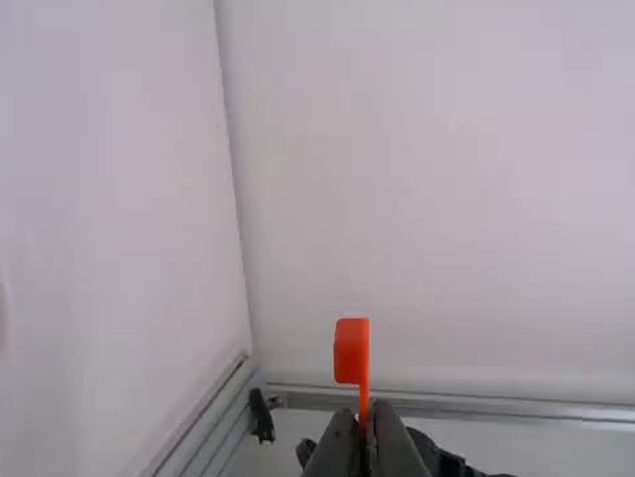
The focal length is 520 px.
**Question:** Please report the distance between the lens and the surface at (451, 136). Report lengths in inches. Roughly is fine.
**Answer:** 33 in

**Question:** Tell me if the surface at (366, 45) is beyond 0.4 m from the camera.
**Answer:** yep

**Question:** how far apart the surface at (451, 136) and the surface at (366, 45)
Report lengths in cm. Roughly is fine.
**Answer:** 20 cm

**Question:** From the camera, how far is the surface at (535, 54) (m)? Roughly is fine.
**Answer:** 0.76 m

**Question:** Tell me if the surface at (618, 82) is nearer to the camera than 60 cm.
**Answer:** nope

